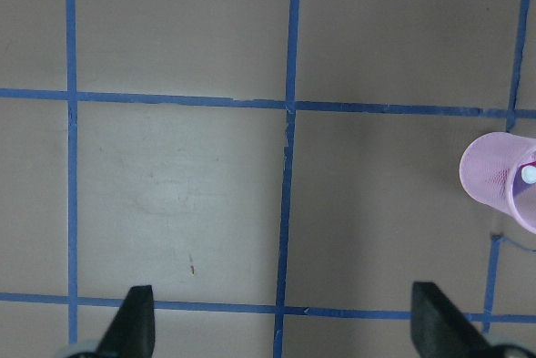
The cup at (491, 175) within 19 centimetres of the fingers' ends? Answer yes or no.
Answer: No
